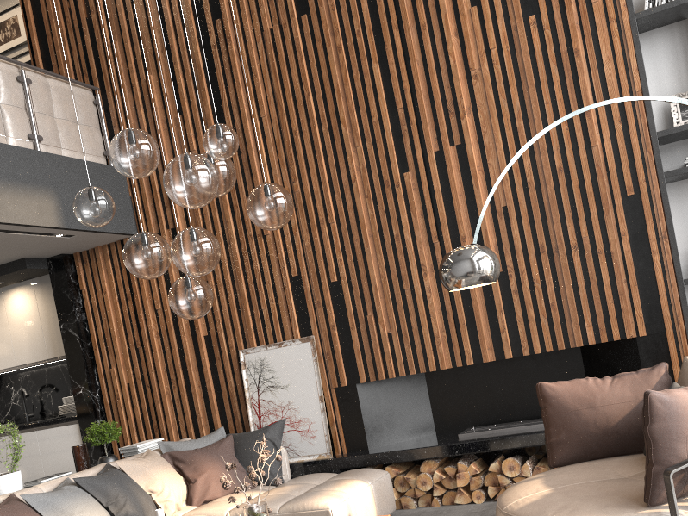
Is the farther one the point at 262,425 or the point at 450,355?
the point at 262,425

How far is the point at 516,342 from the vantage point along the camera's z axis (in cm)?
545

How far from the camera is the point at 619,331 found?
516 centimetres

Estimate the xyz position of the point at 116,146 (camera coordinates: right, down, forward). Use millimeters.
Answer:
(-987, -478, 3397)

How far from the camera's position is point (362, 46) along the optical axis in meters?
6.01

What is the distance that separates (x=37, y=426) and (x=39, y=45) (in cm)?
358

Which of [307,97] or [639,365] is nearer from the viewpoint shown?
[639,365]

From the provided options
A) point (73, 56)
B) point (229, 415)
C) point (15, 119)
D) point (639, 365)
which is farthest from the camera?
point (73, 56)

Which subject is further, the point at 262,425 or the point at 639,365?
the point at 262,425

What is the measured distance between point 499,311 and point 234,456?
7.51 feet

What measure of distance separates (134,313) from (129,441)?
1.19m

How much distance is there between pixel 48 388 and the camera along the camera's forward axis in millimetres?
7937

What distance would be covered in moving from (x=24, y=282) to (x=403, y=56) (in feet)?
14.1

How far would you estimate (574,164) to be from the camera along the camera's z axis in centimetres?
532

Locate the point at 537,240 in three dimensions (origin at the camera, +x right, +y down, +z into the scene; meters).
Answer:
(1.38, -0.12, 5.42)

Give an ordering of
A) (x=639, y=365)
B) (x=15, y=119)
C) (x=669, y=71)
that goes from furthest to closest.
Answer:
(x=15, y=119)
(x=669, y=71)
(x=639, y=365)

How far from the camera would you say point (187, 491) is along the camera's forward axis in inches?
213

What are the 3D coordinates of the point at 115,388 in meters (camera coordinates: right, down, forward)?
(-2.11, 1.21, 6.91)

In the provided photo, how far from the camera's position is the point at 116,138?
342 centimetres

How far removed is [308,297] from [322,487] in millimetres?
1672

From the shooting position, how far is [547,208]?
212 inches

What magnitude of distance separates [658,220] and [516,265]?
0.99m

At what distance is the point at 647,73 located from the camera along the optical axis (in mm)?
5628
